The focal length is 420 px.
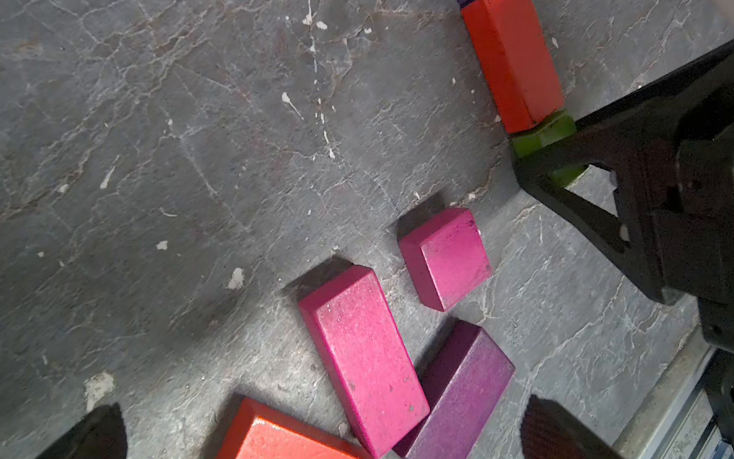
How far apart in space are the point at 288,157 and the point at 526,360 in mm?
156

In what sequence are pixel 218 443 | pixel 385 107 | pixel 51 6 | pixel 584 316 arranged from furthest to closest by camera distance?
1. pixel 584 316
2. pixel 385 107
3. pixel 218 443
4. pixel 51 6

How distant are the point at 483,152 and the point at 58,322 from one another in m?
0.18

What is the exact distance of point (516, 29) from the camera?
19.3 centimetres

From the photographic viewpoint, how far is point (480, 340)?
189 millimetres

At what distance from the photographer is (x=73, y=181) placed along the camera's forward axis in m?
0.12

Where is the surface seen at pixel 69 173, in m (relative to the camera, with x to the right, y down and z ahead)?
(-0.091, -0.016, 0.118)

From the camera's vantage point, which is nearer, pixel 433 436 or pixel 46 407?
pixel 46 407

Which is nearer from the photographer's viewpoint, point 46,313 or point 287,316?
point 46,313

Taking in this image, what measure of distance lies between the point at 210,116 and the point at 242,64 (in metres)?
0.02

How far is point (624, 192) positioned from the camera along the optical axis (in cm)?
15.0

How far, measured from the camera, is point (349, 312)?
15.4cm

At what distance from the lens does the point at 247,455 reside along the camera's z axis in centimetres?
13.6

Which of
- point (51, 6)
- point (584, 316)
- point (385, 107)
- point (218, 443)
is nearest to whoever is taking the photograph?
point (51, 6)

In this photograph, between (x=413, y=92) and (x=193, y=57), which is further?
(x=413, y=92)

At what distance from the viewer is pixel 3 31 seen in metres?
0.11

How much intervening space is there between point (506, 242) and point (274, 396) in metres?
0.13

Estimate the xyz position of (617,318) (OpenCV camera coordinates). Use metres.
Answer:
(0.144, 0.047, 0.264)

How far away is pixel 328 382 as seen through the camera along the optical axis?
0.17 metres

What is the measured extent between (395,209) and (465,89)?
6.7cm

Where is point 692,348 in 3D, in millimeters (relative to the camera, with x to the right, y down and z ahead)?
(214, 72, 308)

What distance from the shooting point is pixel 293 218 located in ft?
0.51

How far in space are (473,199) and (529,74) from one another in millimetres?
60
